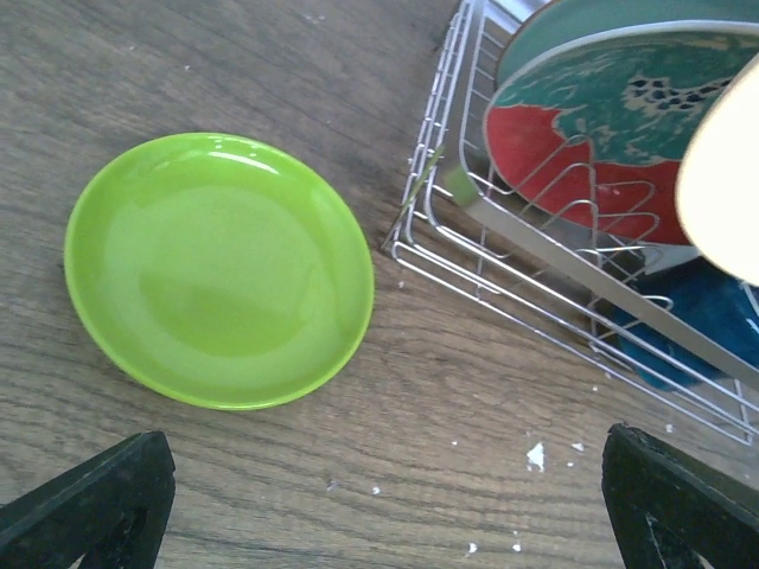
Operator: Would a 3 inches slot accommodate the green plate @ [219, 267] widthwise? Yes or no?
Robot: no
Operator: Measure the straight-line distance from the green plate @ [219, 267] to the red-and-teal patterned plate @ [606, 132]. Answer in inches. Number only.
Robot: 9.9
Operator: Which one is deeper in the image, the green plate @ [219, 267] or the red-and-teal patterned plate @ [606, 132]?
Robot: red-and-teal patterned plate
